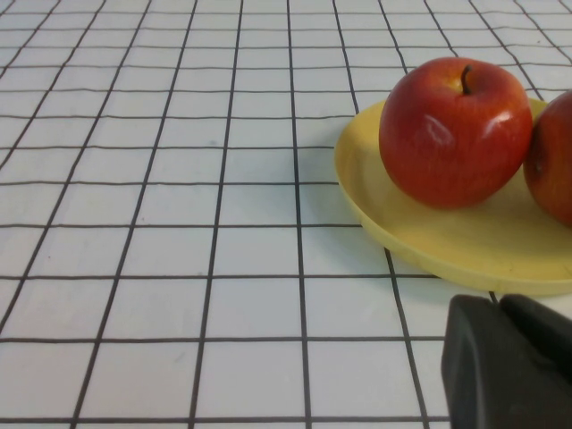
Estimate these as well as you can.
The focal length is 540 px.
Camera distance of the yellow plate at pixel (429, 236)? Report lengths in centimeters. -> From where the picture was taken, the yellow plate at pixel (429, 236) is about 30.0 cm away.
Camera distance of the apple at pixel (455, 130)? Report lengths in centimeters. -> From where the picture was taken, the apple at pixel (455, 130) is about 26.6 cm away.
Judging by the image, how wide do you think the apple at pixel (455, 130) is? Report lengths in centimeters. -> To fit around the apple at pixel (455, 130), the fingers should spread 7.5 cm.
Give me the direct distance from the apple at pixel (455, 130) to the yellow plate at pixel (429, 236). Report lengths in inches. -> The real-world distance between the apple at pixel (455, 130) and the yellow plate at pixel (429, 236) is approximately 2.5 in.
